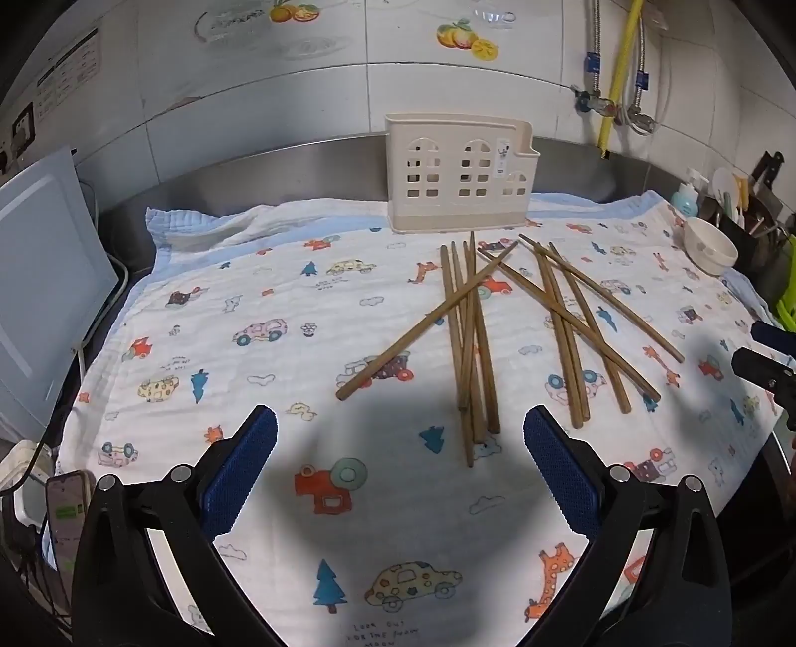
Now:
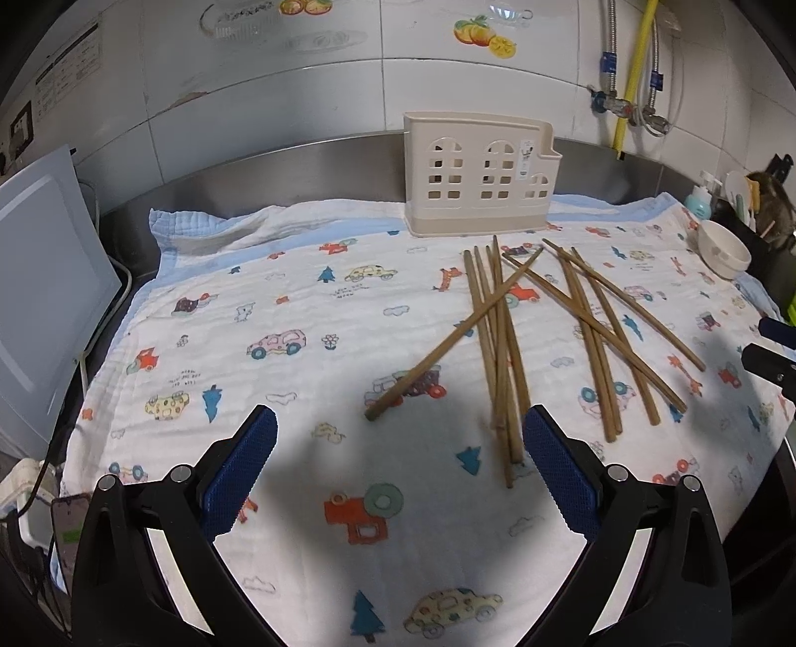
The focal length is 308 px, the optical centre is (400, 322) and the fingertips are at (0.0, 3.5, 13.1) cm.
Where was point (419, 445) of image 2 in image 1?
[385, 423]
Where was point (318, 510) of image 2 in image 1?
[289, 481]
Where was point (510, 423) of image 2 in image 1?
[473, 406]
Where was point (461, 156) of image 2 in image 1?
[438, 156]
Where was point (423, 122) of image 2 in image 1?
[402, 124]
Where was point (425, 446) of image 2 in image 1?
[390, 424]
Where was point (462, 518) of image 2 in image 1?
[423, 494]
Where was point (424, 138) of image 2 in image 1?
[403, 139]
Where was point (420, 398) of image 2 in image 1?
[389, 380]
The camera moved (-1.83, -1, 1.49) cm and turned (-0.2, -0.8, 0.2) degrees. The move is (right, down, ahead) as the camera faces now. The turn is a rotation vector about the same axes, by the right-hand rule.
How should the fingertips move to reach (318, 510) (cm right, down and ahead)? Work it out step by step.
Same point in image 1: (289, 481)
Lens distortion: too large to triangulate
Depth ≈ 14.5 cm
Right of the camera ≈ -4.6 cm
Down from the camera ≈ 10.6 cm
From the fingertips = (right, down, depth) - fingertips = (-4.6, 10.6, 14.5) - (0.0, 3.5, 13.1) = (-4.6, 7.1, 1.4) cm
If I closed now, would that point be between the fingertips? no
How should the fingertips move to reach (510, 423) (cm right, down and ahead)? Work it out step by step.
Same point in image 1: (473, 406)
Lens distortion: too large to triangulate
Depth ≈ 18.1 cm
Right of the camera ≈ 7.0 cm
Down from the camera ≈ 6.5 cm
From the fingertips = (right, down, depth) - fingertips = (7.0, 6.5, 18.1) - (0.0, 3.5, 13.1) = (7.0, 3.0, 5.0) cm
If I closed now, would that point be between the fingertips? no
